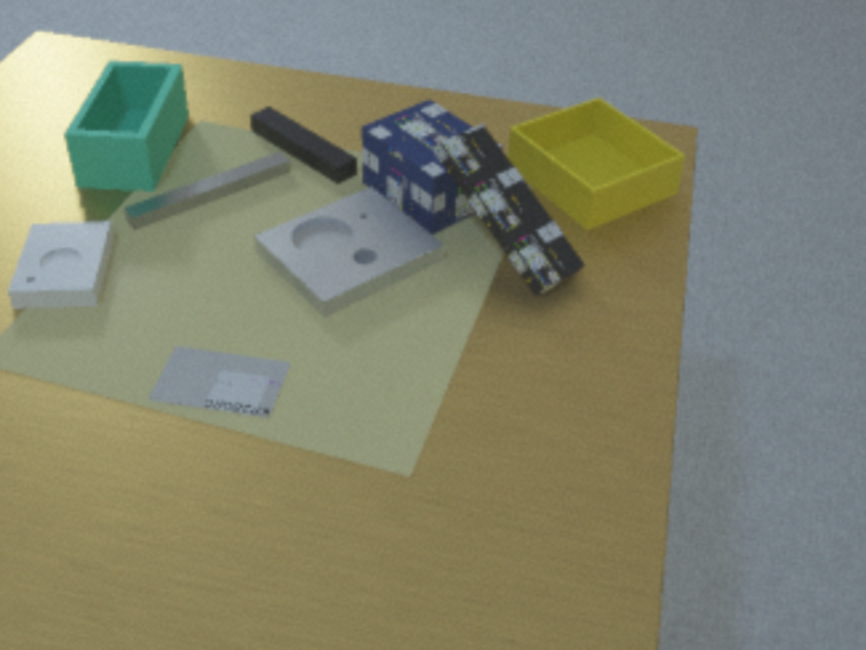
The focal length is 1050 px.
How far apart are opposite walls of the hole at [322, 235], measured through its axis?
2.0 inches
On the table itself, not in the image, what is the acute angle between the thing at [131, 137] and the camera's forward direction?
2 degrees
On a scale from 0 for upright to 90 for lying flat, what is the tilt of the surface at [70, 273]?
85 degrees
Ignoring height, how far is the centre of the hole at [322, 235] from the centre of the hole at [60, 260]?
7.9 inches
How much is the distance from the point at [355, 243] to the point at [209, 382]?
6.7 inches
